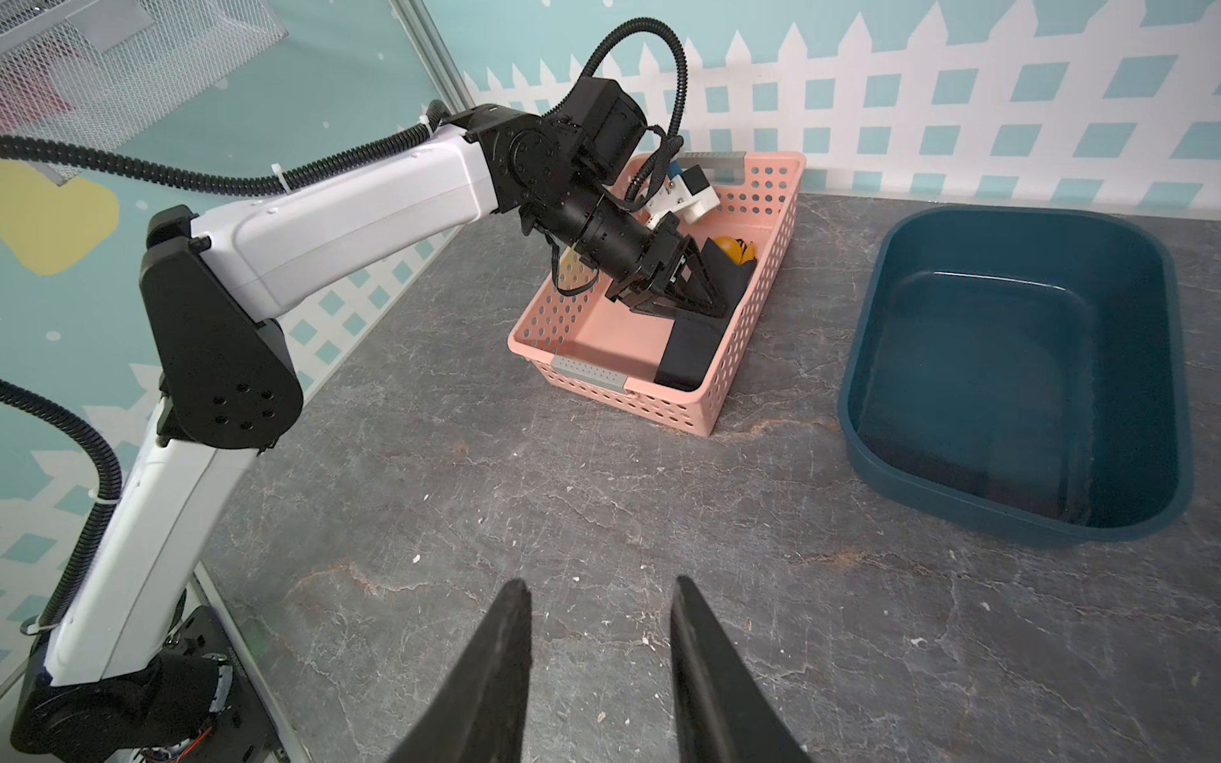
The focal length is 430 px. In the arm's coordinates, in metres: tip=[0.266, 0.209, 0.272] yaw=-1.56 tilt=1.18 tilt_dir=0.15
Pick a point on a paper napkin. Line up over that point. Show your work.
Paper napkin: pixel (690, 347)
Where the gripper would land: (719, 698)
Offset right in the image ≈ 0.024 m, after correcting for the viewing angle (in raw pixels, the point is left of the landing spot)
Offset up in the image ≈ 0.264 m
Image right, in the arm's axes = (cos(yaw), sin(yaw)) = (cos(-1.56), sin(-1.56)) = (0.011, -1.000)
Image up, in the arm's axes = (-sin(yaw), cos(yaw)) = (1.000, 0.011)
Move = offset right × image right + offset up × image up = 0.024 × (0.011, -1.000) + 0.264 × (1.000, 0.011) = (0.264, -0.021) m
Target = tip + move = (0.266, 0.209) + (0.264, -0.021) = (0.530, 0.188) m
Distance to move = √(0.264² + (-0.021)²) = 0.265 m
Already lined up (within 0.02 m)? 0.265 ≥ 0.02, so no
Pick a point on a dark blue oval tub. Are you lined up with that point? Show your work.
Dark blue oval tub: pixel (1024, 215)
Where the gripper would land: (719, 698)
Offset right in the image ≈ 0.296 m
Offset up in the image ≈ 0.275 m
Image right, in the arm's axes = (cos(yaw), sin(yaw)) = (cos(-1.56), sin(-1.56)) = (0.011, -1.000)
Image up, in the arm's axes = (-sin(yaw), cos(yaw)) = (1.000, 0.011)
Move = offset right × image right + offset up × image up = 0.296 × (0.011, -1.000) + 0.275 × (1.000, 0.011) = (0.278, -0.293) m
Target = tip + move = (0.266, 0.209) + (0.278, -0.293) = (0.544, -0.084) m
Distance to move = √(0.278² + (-0.293)²) = 0.404 m
Lined up (within 0.02 m)? 0.404 ≥ 0.02, so no
